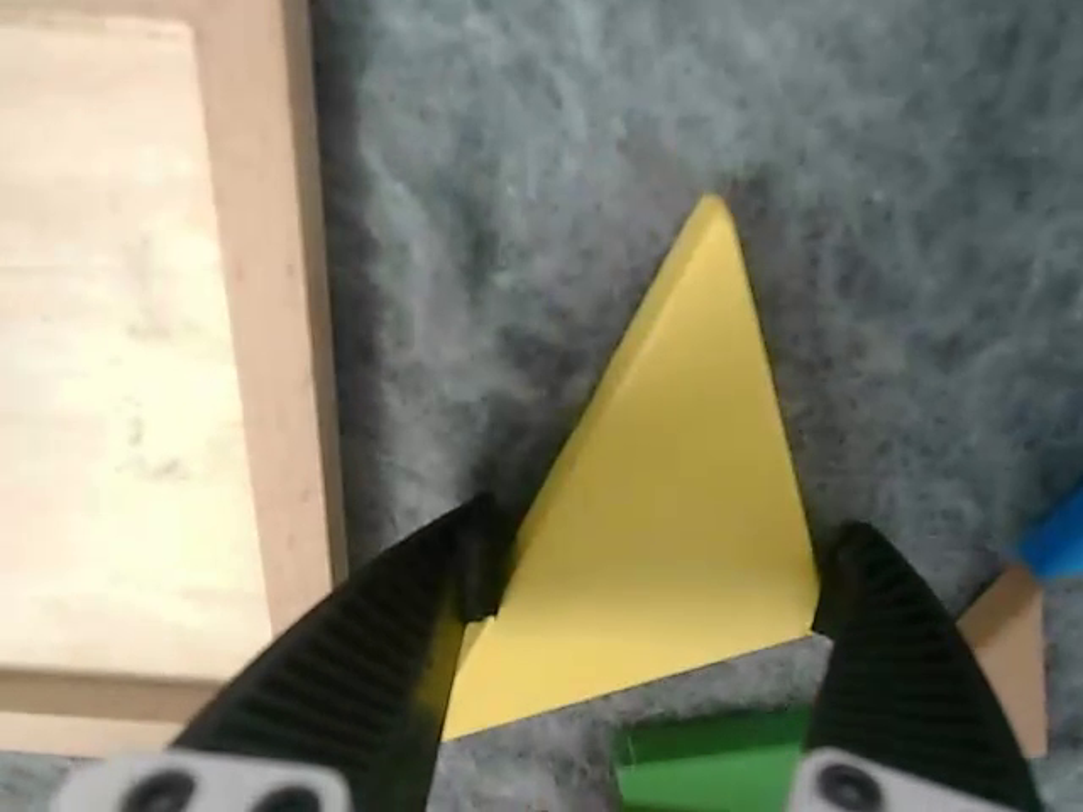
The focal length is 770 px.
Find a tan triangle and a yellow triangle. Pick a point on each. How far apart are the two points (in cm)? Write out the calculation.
Tan triangle: at (1002, 625), depth: about 11.6 cm
Yellow triangle: at (664, 554), depth: about 11.1 cm
Difference across the image: about 5.3 cm
Depth difference = 11.6 - 11.1 = 0.5 cm
Total distance = sqrt(difference across the image^2 + depth difference^2) = sqrt(5.3^2 + 0.5^2) = 5.3 cm
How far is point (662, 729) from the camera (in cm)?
13.6
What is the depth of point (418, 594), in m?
0.099
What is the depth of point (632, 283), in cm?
10.0
